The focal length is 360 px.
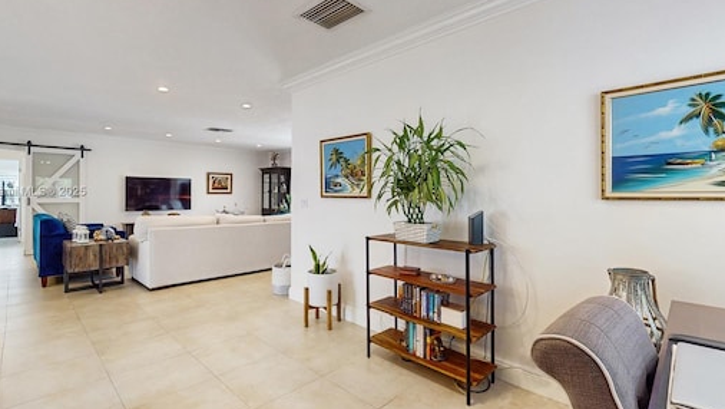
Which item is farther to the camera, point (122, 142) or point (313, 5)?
point (122, 142)

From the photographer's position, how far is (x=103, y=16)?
7.84 feet

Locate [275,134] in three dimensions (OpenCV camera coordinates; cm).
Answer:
(-177, -144, 720)

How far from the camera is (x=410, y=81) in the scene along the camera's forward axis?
279 centimetres

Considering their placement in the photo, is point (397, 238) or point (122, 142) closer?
point (397, 238)

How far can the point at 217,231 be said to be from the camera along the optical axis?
4.81 m

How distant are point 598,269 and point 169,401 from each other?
2.54 m

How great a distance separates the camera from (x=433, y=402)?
2104 mm

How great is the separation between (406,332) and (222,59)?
9.21 ft

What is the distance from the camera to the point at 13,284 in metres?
4.56

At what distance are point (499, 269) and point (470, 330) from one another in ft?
1.51

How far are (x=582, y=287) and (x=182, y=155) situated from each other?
8.71 m

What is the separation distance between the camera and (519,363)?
7.52 feet

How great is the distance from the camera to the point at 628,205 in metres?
1.87

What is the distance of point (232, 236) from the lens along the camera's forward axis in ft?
16.3

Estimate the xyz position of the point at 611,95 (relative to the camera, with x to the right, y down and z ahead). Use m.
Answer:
(1.32, -0.58, 1.87)

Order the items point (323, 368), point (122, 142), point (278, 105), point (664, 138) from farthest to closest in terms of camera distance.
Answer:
1. point (122, 142)
2. point (278, 105)
3. point (323, 368)
4. point (664, 138)

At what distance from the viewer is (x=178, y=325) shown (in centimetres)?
325

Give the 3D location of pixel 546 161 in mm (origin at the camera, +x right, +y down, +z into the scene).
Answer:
(1104, -260, 2127)

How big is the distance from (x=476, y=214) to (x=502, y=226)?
0.26m

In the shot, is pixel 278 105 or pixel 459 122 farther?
pixel 278 105

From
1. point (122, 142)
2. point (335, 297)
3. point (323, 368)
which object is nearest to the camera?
point (323, 368)

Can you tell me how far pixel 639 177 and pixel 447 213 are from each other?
113cm
